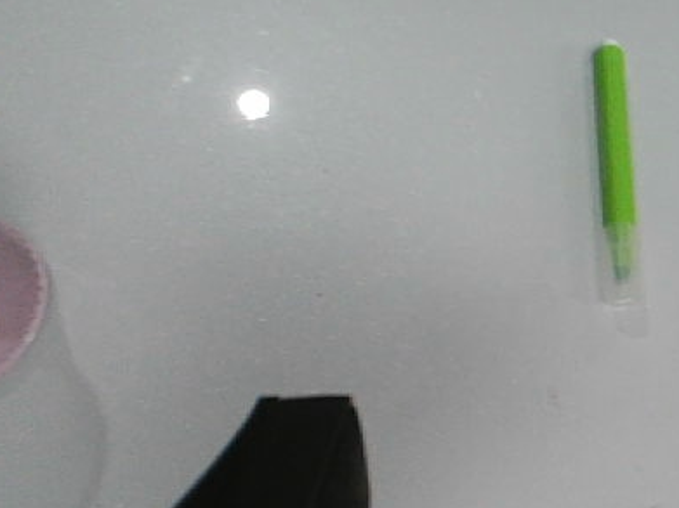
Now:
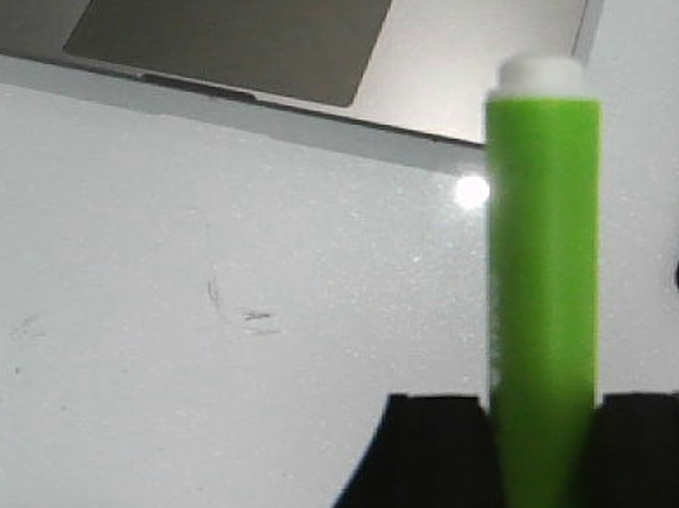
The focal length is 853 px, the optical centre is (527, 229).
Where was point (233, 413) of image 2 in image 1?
[43, 28]
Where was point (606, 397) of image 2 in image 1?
on the gripper
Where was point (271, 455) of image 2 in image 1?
[81, 48]
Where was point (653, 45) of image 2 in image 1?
out of view
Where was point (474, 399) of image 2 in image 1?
on the gripper
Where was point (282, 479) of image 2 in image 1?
[93, 61]
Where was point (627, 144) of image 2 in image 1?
out of view
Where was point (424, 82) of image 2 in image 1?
out of view
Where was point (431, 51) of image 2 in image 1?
out of view
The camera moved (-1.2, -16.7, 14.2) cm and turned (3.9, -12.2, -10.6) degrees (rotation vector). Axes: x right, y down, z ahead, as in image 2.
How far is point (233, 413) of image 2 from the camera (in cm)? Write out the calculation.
Same point in image 1: (43, 28)
Lens distortion: small
Without the rotation = (43, 28) rotated by (-3.9, 12.2, 10.6) degrees = (299, 41)
Disparity in y = 41 - 413 = -372 px
Pixels from centre = 41 - 229 = -188 px
Depth = (focal length × move down - pixels from centre × move ahead) / disparity = (853 × (-16.7) - (-188) × 14.2) / (-372) = (-14245.1 - (-2669.6)) / (-372) = -11575.5 / (-372) = 31.1 cm
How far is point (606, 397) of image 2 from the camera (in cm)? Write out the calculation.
Same point in image 1: it moves with the camera, so can't triangulate
Depth ≈ 11.3 cm
